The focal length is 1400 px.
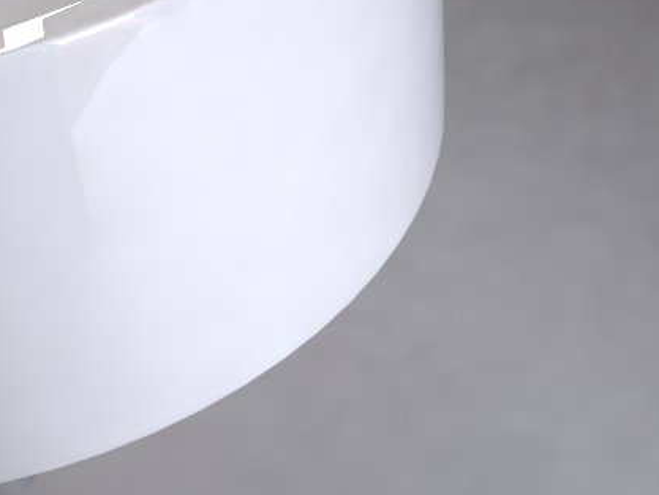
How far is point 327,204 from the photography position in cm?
48

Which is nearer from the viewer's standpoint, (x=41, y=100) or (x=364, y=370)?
(x=41, y=100)

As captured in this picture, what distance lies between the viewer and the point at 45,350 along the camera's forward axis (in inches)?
17.4

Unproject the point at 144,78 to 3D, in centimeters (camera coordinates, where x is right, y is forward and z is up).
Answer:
(-5, 40, 5)

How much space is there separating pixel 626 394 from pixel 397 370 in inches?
9.0

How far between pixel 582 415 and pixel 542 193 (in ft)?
1.07

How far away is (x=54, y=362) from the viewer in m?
0.45

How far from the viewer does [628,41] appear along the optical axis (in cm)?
181

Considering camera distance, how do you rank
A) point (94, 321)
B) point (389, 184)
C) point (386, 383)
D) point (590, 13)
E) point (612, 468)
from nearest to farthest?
point (94, 321) → point (389, 184) → point (612, 468) → point (386, 383) → point (590, 13)

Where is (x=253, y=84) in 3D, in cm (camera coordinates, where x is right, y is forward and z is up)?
(-2, 42, 5)

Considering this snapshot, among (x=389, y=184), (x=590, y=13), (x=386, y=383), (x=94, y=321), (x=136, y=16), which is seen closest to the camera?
(x=136, y=16)

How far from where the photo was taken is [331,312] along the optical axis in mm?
517

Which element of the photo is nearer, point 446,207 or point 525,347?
point 525,347

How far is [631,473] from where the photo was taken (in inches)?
51.9

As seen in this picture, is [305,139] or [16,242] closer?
[16,242]

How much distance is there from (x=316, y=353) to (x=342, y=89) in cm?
101

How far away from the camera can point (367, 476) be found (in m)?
1.34

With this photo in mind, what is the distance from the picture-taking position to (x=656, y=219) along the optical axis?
5.14 feet

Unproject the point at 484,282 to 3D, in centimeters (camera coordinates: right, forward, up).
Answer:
(17, 151, -4)

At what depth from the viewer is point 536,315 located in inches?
58.0

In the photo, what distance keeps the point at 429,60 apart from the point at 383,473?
0.86 m

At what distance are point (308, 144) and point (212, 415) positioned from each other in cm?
97

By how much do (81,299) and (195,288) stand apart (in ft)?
0.13
